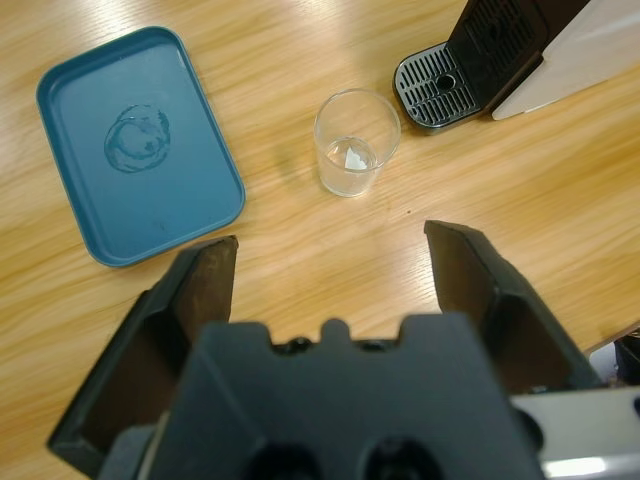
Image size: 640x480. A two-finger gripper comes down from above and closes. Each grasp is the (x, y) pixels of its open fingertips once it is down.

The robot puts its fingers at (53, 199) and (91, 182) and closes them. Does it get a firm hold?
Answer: Yes

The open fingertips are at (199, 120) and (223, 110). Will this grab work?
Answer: Yes

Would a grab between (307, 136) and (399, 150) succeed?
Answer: Yes

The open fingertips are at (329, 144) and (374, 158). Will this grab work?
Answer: No

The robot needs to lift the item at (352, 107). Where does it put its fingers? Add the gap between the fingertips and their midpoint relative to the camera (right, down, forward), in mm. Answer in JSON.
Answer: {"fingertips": [[307, 128], [401, 152]], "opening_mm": 90, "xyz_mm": [26, -110, 276]}

